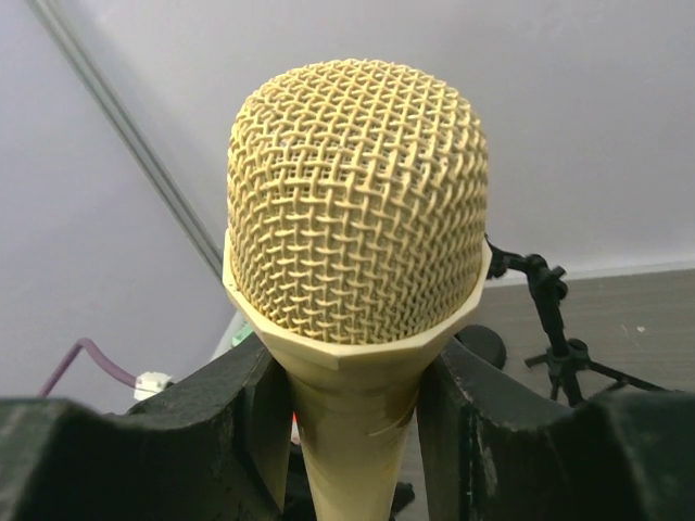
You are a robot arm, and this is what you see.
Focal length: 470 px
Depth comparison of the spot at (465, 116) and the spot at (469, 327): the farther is the spot at (469, 327).
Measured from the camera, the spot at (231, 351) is 4.2 inches away.
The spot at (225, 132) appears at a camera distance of 32.3 inches.
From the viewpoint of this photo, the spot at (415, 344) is 3.1 inches away.
